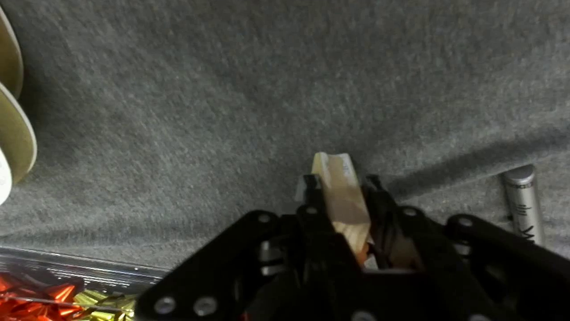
What distance is point column 225, row 221 from the camera at? Roughly is fine. Say it as you would aloud.
Answer:
Twenty-one centimetres
What distance is point column 62, row 183 from the camera at? Roughly is fine. Say it as you would aloud.
Answer:
Nineteen centimetres
What distance is point column 413, row 213 from the camera at? Roughly is fine. Say it as you would aloud.
Answer:
Thirteen centimetres
